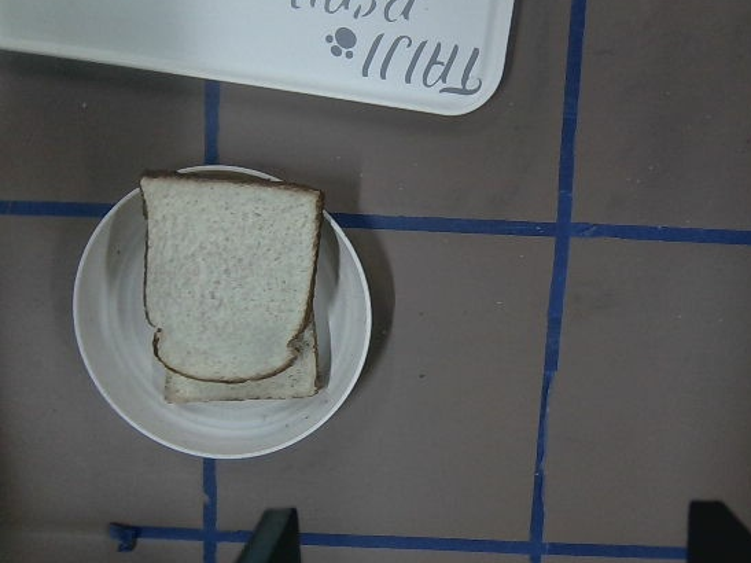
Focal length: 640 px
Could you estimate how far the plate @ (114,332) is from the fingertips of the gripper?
37 cm
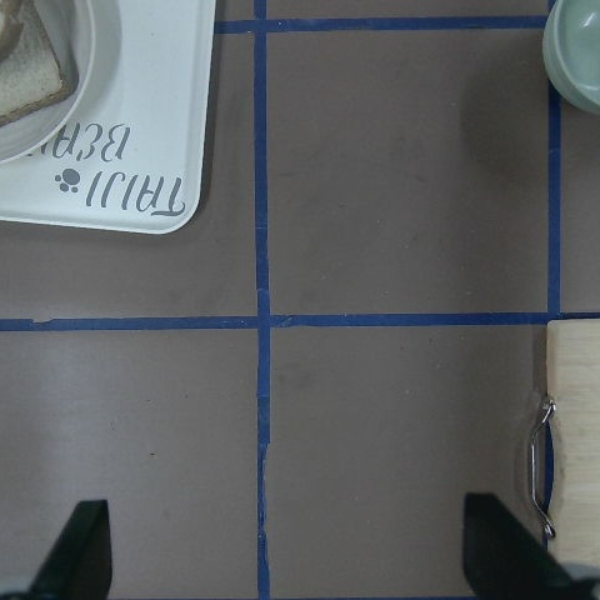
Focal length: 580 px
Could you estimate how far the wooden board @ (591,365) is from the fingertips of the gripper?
40 cm
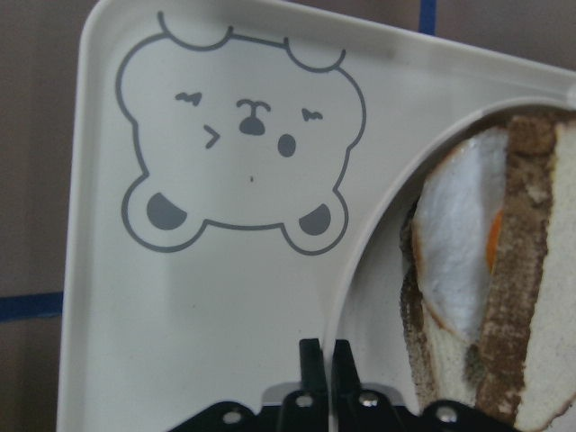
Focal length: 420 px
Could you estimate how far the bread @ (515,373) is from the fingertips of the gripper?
8 cm
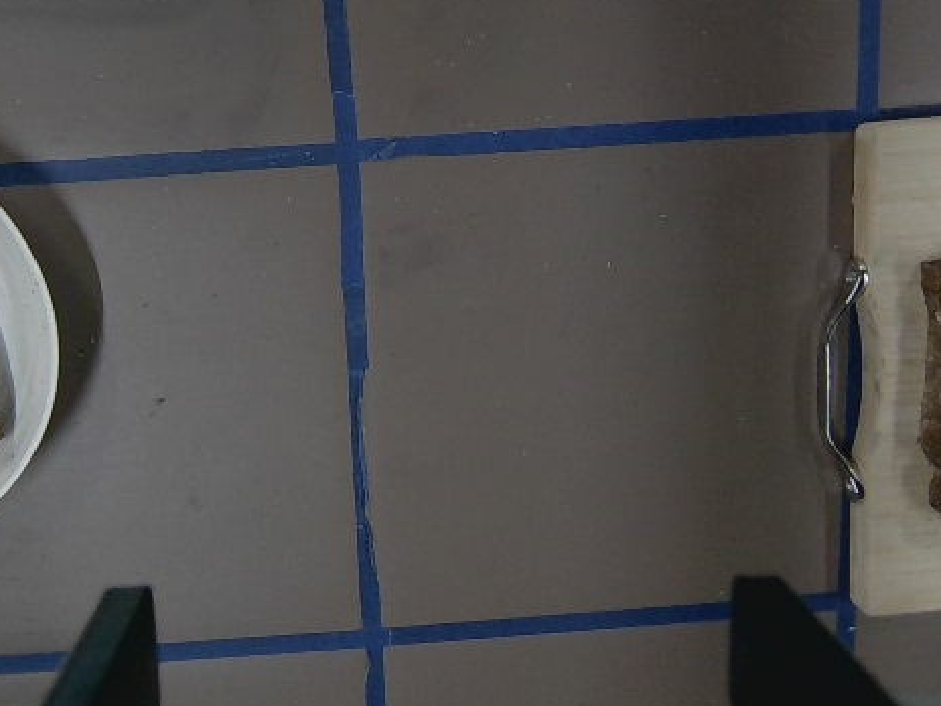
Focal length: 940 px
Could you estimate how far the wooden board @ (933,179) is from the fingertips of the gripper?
36 cm
